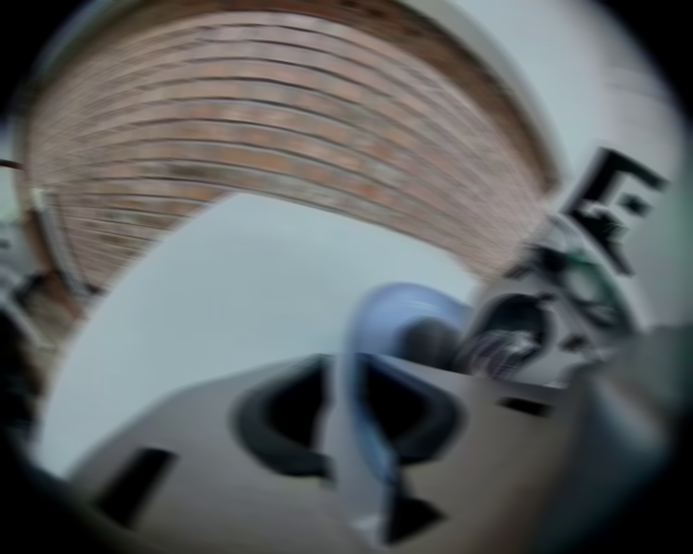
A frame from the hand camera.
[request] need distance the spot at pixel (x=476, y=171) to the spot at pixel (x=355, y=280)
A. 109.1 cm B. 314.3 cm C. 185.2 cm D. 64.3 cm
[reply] D.
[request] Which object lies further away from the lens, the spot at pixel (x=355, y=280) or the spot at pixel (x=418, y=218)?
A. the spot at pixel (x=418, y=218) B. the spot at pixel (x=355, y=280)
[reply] A.
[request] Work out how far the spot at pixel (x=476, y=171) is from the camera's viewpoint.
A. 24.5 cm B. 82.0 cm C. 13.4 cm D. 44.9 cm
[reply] D.
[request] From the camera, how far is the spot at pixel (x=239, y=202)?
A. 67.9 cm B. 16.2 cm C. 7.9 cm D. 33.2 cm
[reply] D.
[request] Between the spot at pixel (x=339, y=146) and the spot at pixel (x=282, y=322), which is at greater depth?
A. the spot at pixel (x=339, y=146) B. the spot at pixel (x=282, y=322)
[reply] A.
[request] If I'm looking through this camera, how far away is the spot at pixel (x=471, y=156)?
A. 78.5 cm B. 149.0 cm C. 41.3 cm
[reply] C.
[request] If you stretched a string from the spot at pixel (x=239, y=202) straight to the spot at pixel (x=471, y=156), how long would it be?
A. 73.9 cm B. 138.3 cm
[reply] A.
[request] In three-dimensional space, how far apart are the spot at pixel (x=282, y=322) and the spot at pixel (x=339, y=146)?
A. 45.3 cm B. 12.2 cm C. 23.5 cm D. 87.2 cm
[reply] A.
